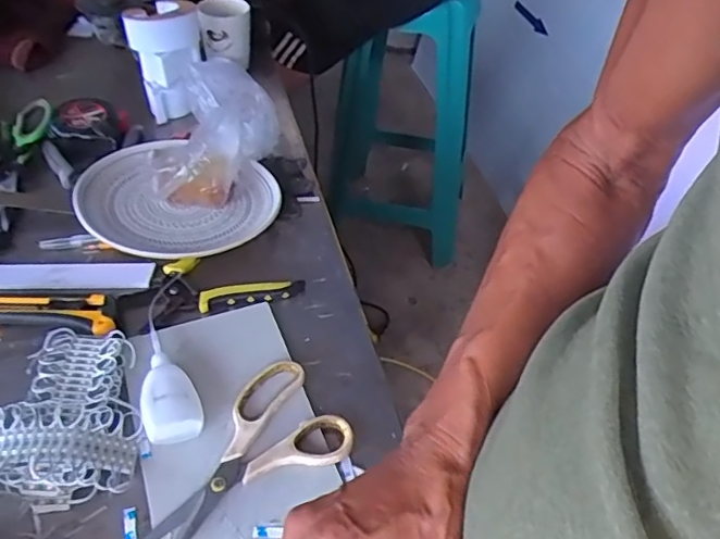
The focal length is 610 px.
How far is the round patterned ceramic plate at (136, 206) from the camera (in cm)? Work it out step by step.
Edge pixels: (72, 199), (281, 199)
True size ≈ 22.6 cm
Apparent size = 281 - 72 = 209 px
Distance from the camera = focal length * true size / apparent size = 610 * 22.6 / 209 = 66.0 cm
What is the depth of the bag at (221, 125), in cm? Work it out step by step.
Edge pixels: (230, 60), (184, 205)
True size ≈ 17.3 cm
Apparent size = sqrt((230 - 184)^2 + (205 - 60)^2) = 152 px
Distance from the camera = focal length * true size / apparent size = 610 * 17.3 / 152 = 69.4 cm
